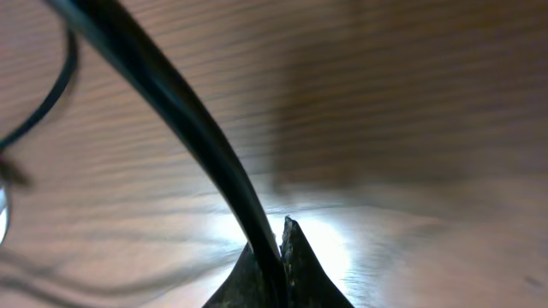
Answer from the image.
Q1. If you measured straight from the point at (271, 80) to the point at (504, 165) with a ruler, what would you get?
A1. Roughly 10.2 centimeters.

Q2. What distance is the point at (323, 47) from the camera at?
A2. Roughly 11.7 centimeters.

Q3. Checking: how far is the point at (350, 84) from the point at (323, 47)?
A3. Roughly 1.9 centimeters.

